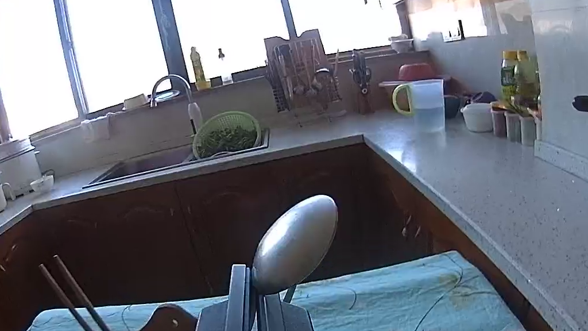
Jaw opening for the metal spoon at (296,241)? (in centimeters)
The metal spoon at (296,241): about 1.8 cm.
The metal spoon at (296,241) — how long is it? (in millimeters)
That's around 36 mm.
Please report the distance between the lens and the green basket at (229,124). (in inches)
60.9 in.
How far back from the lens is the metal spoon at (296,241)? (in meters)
Roughly 0.099 m from the viewpoint.
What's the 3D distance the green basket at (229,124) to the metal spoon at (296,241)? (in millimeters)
1477 mm or so.
